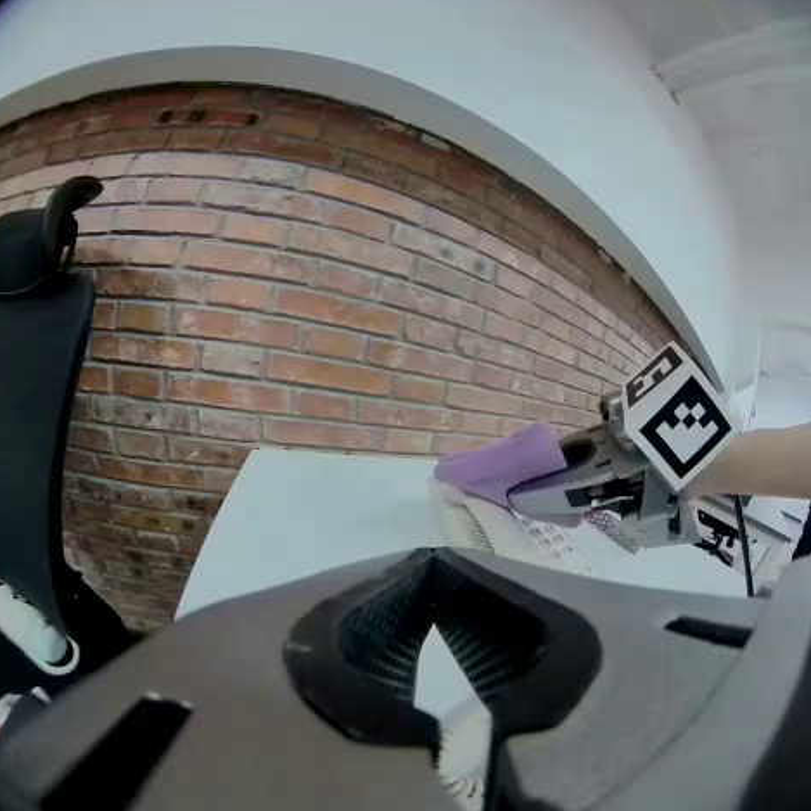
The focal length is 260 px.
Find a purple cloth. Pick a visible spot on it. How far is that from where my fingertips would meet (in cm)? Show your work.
Where the fingertips would meet: pixel (446, 542), depth ≈ 11.0 cm
Purple cloth: pixel (488, 471), depth ≈ 24.1 cm
Ahead = object depth - fingertip depth = 24.1 - 11.0 = 13.1 cm
Right of the fingertips ≈ 4.9 cm
Down from the fingertips ≈ -0.7 cm
Straight-line distance = √(ahead² + right² + down²) = √(13.1² + 4.9² + (-0.7)²) = 14.0 cm
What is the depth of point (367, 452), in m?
0.54
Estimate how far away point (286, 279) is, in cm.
39.1
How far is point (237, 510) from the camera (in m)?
0.27
